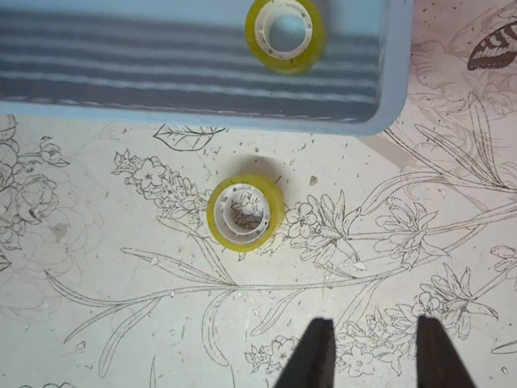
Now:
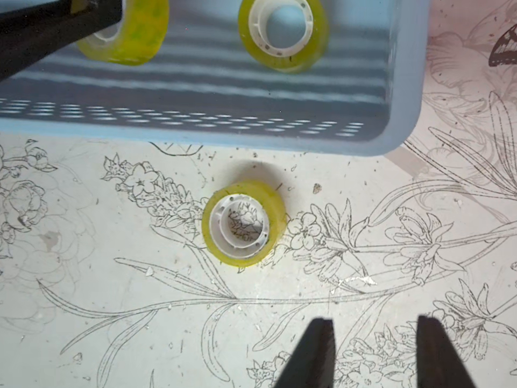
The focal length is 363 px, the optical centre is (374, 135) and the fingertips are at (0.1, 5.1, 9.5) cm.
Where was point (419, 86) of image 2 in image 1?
[405, 83]
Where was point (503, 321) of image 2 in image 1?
[484, 302]
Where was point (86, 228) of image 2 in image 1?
[94, 219]
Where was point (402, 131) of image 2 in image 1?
[391, 115]
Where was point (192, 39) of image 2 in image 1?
[202, 45]
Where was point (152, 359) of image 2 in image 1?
[154, 346]
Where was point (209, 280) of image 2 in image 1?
[211, 268]
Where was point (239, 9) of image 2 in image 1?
[246, 17]
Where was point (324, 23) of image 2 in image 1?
[322, 31]
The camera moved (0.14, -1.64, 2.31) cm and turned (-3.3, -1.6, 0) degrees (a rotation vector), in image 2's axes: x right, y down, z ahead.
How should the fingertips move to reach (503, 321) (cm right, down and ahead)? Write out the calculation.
Same point in image 1: (484, 302)
Lens distortion: small
Corrected for the turn = (484, 302) rotated by (3.3, 1.6, 0) degrees = (492, 279)
Disparity in y = 279 - 321 = -42 px
Pixels from centre = 279 - 135 = 144 px
Depth = (focal length * move down - pixels from centre * move ahead) / disparity = (363 * (-1.64) - 144 * 2.31) / (-42) = (-595.32 - 332.64) / (-42) = -927.96 / (-42) = 22.1 cm
Right of the camera: about 7.8 cm
Down from the camera: about 10.5 cm
Offset = (right, down, depth) - fingertips = (7.8, 10.5, 22.1) - (0.1, 5.1, 9.5) = (7.7, 5.4, 12.6) cm
If I closed now, would that point be between the fingertips? no
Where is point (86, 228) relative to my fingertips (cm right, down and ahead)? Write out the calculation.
Same point in image 1: (94, 219)
Lens distortion: small
Corrected for the turn = (94, 219) rotated by (3.3, 1.6, 0) degrees = (113, 196)
Disparity in y = 196 - 228 = -32 px
Pixels from centre = 196 - 135 = 61 px
Depth = (focal length * move down - pixels from centre * move ahead) / disparity = (363 * (-1.64) - 61 * 2.31) / (-32) = (-595.32 - 140.91) / (-32) = -736.23 / (-32) = 23.0 cm
Right of the camera: about -18.3 cm
Down from the camera: about 5.5 cm
Offset = (right, down, depth) - fingertips = (-18.3, 5.5, 23.0) - (0.1, 5.1, 9.5) = (-18.4, 0.4, 13.5) cm
If I closed now, would that point be between the fingertips? no
